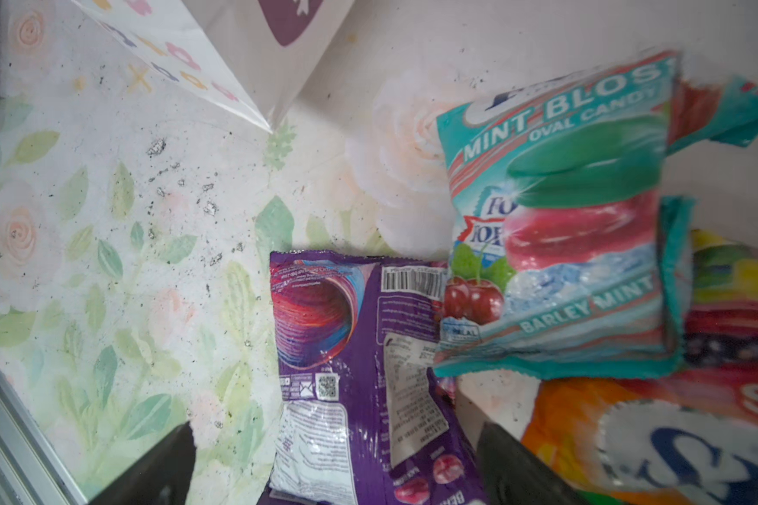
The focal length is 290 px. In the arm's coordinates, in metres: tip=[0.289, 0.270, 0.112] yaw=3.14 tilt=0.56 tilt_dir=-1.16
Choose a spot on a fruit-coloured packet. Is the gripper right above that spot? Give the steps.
Fruit-coloured packet: at (657, 442)
Spot straight below the gripper: (356, 393)
Offset right in the image: about 0.102 m
Offset up in the image: about 0.000 m
Image right, in the arm's axes = (cos(yaw), sin(yaw)) = (cos(3.14), sin(3.14)) = (-1.000, 0.002)
Image up, in the arm's axes = (-sin(yaw), cos(yaw)) = (-0.002, -1.000)
Move = offset right * image right + offset up * image up = 0.102 * (-1.000, 0.002) + 0.000 * (-0.002, -1.000) = (-0.102, 0.000) m
Target = tip + move = (0.289, 0.270) + (-0.102, 0.000) = (0.187, 0.270) m
Distance to move = sqrt((-0.102)^2 + 0.000^2) = 0.102 m
Lined up (within 0.02 m)? 0.102 >= 0.02, so no
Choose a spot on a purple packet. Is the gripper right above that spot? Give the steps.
Purple packet: at (375, 462)
Spot straight below the gripper: (356, 393)
Offset right in the image: about 0.008 m
Offset up in the image: about -0.028 m
Image right, in the arm's axes = (cos(yaw), sin(yaw)) = (cos(3.14), sin(3.14)) = (-1.000, 0.002)
Image up, in the arm's axes = (-sin(yaw), cos(yaw)) = (-0.002, -1.000)
Move = offset right * image right + offset up * image up = 0.008 * (-1.000, 0.002) + (-0.028) * (-0.002, -1.000) = (-0.008, 0.028) m
Target = tip + move = (0.289, 0.270) + (-0.008, 0.028) = (0.281, 0.298) m
Distance to move = sqrt((-0.008)^2 + 0.028^2) = 0.029 m
Lined up (within 0.02 m)? 0.029 >= 0.02, so no
